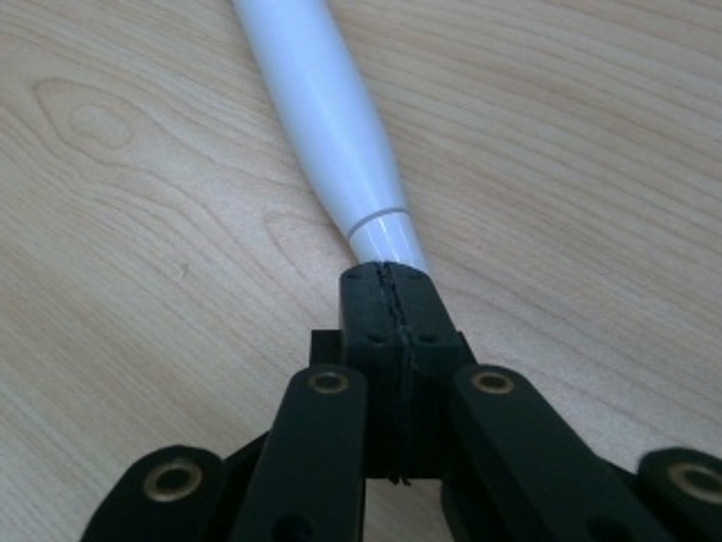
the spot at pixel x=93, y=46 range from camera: 6.4 inches
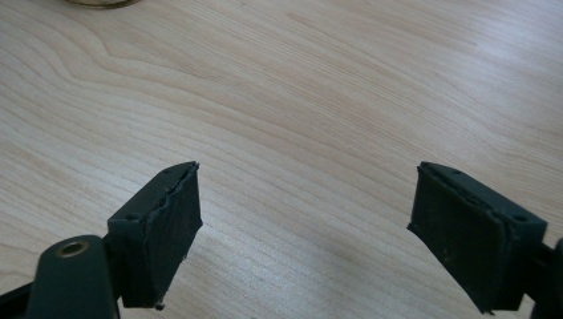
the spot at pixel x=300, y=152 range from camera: 6.2 inches
